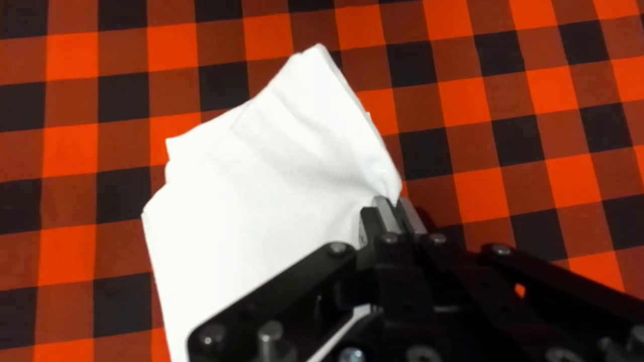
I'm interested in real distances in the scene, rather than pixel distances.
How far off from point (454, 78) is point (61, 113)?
33.3cm

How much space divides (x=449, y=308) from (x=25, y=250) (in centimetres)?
32.1

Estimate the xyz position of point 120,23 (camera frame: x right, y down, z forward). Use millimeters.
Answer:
(-175, -138, 321)

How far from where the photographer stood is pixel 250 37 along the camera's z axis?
324mm

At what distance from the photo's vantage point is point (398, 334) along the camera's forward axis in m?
0.079

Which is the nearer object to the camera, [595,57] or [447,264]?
[447,264]

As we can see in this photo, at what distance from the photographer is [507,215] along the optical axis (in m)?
0.303

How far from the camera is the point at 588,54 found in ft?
1.092

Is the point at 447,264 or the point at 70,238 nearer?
the point at 447,264

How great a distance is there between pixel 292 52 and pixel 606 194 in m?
0.292

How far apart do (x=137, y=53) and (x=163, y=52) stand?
0.022 m

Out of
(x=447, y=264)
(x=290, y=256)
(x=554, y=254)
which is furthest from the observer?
(x=554, y=254)

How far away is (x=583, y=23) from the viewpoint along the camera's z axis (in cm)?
33.8

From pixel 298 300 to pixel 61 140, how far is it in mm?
297

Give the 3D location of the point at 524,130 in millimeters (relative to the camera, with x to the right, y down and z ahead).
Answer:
(173, -44, 317)

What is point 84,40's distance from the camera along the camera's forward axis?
31.7 cm

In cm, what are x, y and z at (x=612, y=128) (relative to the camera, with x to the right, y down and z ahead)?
(25.2, -4.6, 32.1)

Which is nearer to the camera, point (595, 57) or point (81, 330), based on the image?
point (81, 330)

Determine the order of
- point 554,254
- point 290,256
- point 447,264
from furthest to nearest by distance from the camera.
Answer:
1. point 554,254
2. point 290,256
3. point 447,264

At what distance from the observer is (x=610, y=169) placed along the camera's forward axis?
0.314 meters

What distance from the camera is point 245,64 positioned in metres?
0.319

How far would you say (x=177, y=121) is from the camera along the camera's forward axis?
0.307 m

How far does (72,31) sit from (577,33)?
1.470 ft
